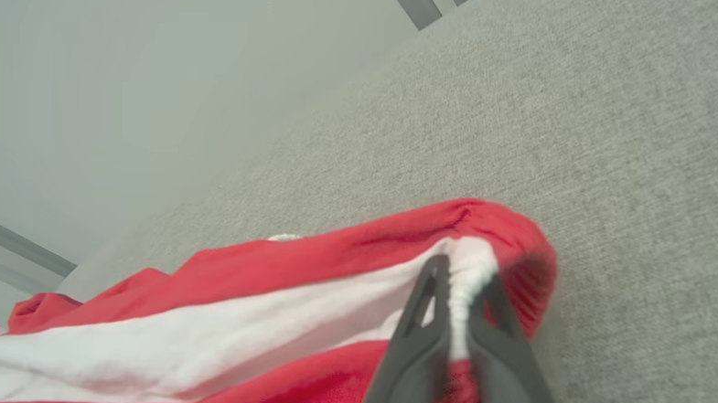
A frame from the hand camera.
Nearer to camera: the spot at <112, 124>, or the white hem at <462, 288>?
The white hem at <462, 288> is closer to the camera.

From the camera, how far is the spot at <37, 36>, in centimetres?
I'd say 73 cm.

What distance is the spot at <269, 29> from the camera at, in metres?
It's 0.67 m away.

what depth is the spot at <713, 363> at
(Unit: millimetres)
The depth is 82 mm.

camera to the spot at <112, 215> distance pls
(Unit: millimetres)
Somewhere near 980 mm.

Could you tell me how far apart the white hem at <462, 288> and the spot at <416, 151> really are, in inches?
That's roughly 5 in.

